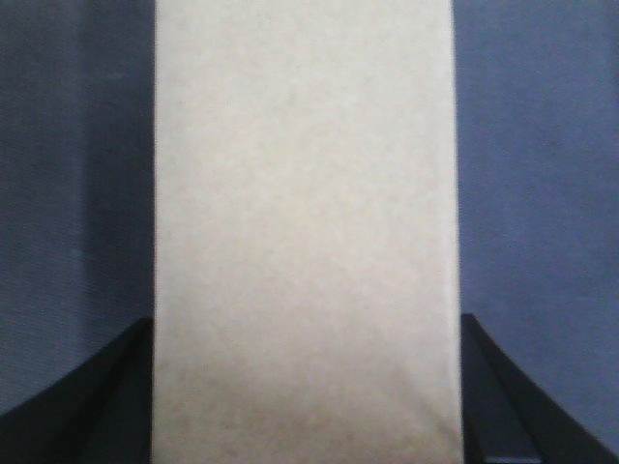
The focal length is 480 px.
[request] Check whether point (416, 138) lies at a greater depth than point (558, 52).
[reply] no
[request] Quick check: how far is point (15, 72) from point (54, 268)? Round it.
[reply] 9 cm
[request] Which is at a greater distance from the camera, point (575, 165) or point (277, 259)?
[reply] point (575, 165)
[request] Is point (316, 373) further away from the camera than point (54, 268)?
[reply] no
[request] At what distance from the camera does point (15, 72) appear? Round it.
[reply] 22 cm
